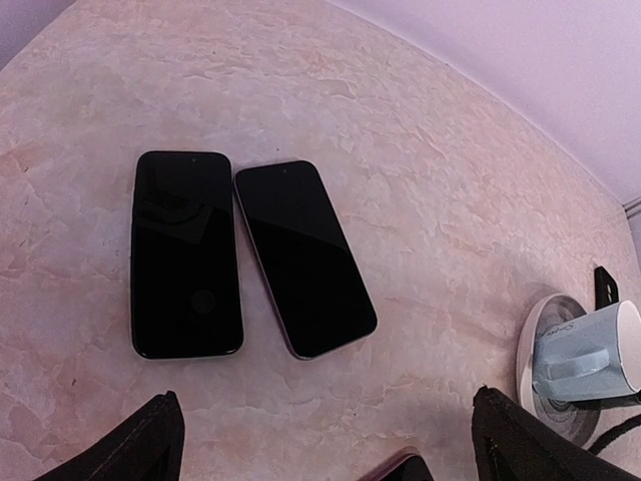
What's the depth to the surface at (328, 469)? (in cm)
Depth: 20.6 cm.
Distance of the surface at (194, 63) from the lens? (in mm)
It's roughly 295 mm from the lens.
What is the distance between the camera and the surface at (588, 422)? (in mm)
Estimated at 298 mm.
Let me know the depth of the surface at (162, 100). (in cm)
About 26.6 cm from the camera.
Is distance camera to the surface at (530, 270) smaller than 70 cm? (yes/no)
Yes
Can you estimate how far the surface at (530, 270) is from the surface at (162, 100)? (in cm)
It comes to 42.8 cm.
